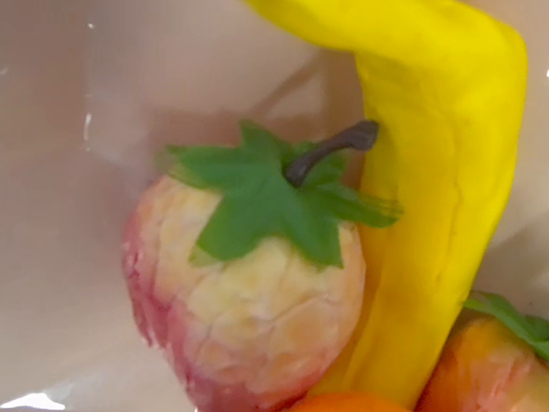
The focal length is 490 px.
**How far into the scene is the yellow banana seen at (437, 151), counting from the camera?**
Roughly 8.2 centimetres from the viewpoint.

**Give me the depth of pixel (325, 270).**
Estimated at 9.0 centimetres.

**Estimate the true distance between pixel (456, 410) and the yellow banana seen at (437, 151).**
~6.2 centimetres

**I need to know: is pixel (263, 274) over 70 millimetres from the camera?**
Yep.

